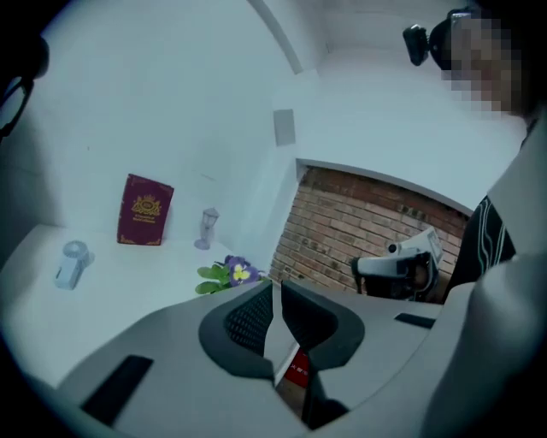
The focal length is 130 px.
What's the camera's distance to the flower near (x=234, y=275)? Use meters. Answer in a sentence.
It's about 0.189 metres away.
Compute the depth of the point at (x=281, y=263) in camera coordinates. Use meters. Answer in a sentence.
That's 0.890 metres.
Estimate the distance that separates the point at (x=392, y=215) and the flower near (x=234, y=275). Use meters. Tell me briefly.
Around 0.867 metres.
